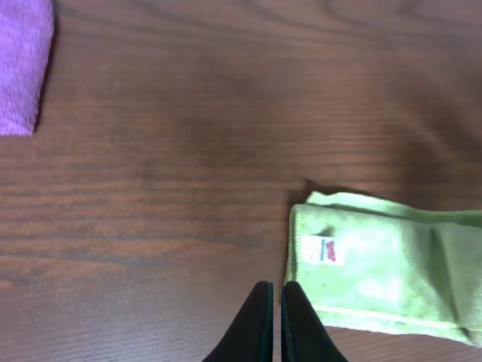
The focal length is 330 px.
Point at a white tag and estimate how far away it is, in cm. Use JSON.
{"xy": [322, 250], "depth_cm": 26.4}
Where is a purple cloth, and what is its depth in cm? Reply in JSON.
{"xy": [1, 28], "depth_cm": 24.2}
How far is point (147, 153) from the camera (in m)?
0.27
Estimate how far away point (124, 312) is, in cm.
23.8
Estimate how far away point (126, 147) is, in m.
0.27
